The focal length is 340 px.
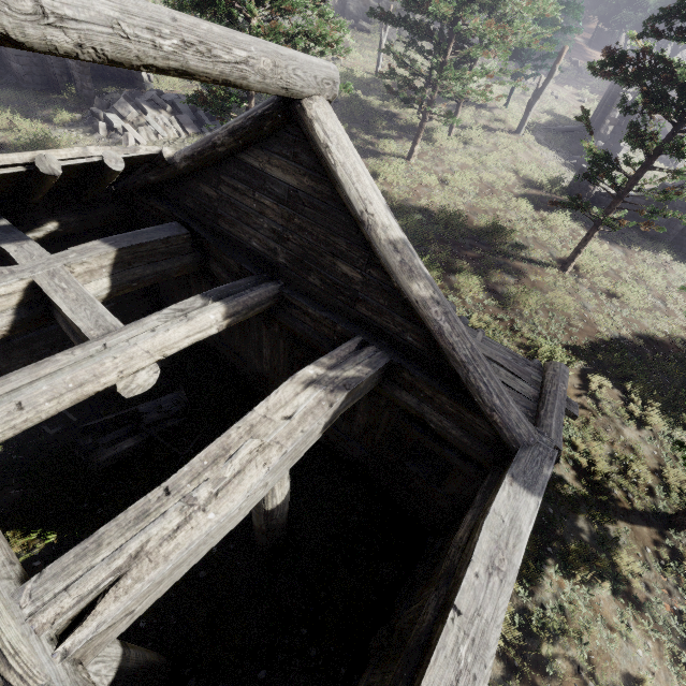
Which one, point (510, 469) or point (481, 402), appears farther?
point (481, 402)

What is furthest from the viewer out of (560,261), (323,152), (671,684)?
(560,261)

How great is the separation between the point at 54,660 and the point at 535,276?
16.0m

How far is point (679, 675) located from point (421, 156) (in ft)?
72.6

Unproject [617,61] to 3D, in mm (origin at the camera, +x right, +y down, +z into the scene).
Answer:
(8373, -8570, 10480)

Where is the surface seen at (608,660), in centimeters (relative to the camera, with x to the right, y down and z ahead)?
(469, 561, 607)

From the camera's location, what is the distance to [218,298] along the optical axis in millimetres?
5026

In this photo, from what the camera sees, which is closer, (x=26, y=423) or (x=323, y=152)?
(x=26, y=423)

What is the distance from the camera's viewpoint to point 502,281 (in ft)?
44.7

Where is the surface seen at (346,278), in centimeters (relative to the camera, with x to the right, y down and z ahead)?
(5, -91, 482)

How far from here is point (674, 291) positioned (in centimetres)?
1571

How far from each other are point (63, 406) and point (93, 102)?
22.6 m

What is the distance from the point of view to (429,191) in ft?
57.6

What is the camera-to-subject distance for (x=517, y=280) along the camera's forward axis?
45.6ft

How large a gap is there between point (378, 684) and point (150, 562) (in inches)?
125

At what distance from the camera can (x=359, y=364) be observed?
14.6 feet

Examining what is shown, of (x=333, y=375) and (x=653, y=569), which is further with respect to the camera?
(x=653, y=569)

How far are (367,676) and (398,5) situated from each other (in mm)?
52811

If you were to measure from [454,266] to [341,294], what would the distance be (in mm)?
9891

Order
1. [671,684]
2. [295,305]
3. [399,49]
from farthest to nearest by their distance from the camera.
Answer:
[399,49], [671,684], [295,305]

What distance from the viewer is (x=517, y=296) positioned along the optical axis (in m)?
13.2

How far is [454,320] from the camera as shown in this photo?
4142mm

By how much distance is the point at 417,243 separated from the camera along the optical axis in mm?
14235
